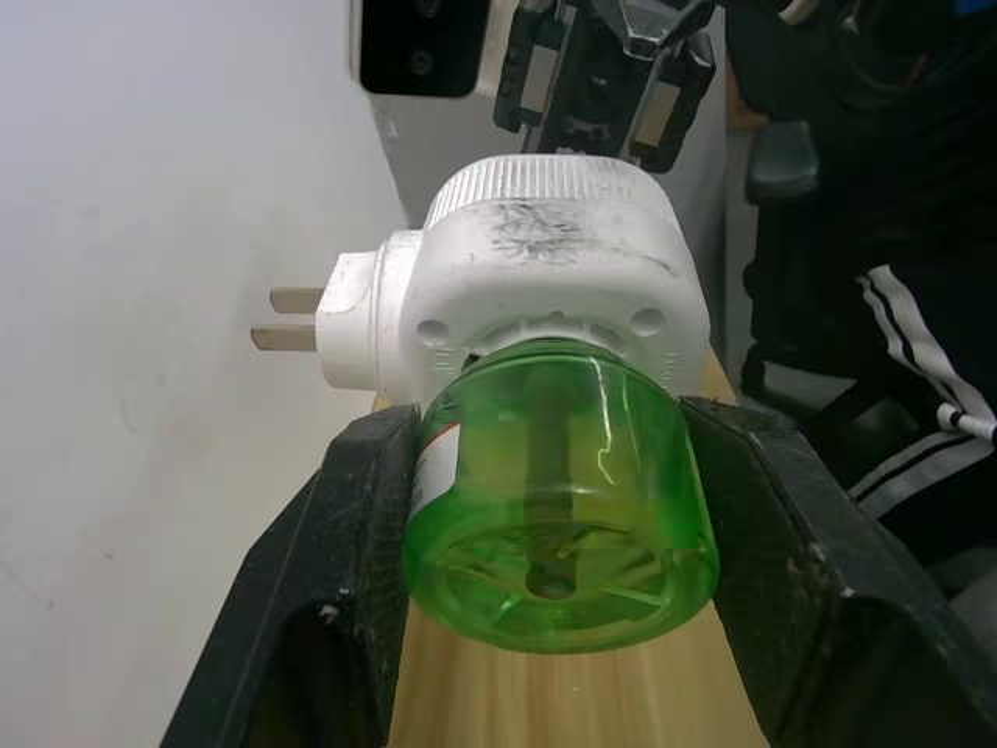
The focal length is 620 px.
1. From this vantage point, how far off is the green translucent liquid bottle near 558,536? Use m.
roughly 0.071 m
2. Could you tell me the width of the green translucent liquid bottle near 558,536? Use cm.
roughly 3.7 cm
